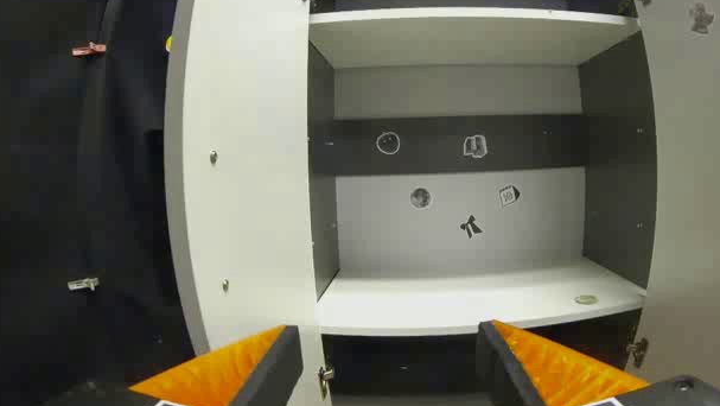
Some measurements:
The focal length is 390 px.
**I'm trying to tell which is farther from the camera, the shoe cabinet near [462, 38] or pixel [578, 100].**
pixel [578, 100]

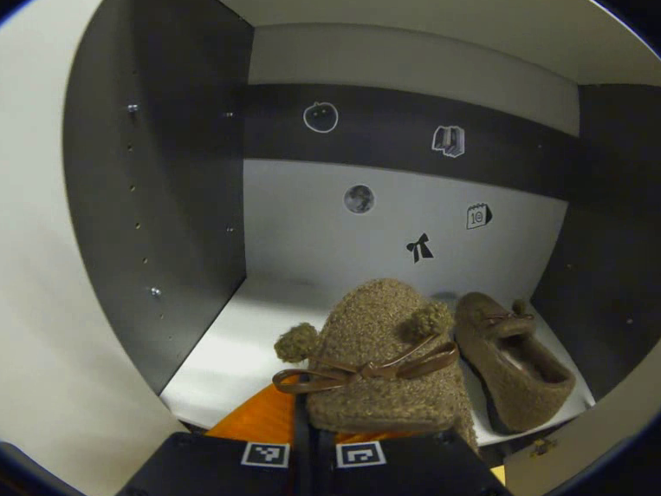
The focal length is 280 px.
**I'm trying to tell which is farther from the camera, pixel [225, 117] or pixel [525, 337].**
pixel [225, 117]

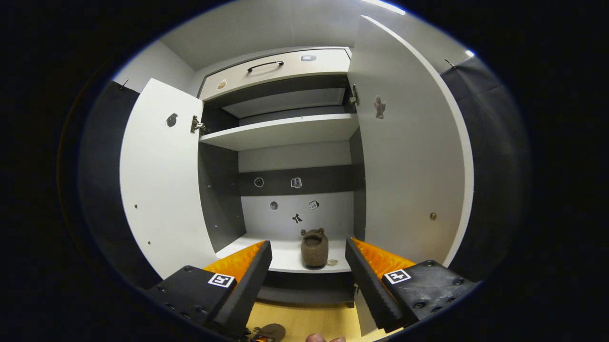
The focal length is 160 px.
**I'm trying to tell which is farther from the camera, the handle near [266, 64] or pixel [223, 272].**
the handle near [266, 64]

